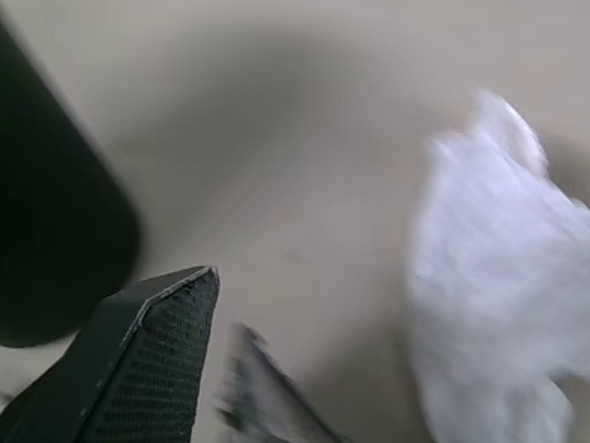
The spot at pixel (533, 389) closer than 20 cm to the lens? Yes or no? Yes.
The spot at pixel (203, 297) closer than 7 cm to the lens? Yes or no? No.
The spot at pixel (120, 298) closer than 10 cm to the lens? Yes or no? Yes.
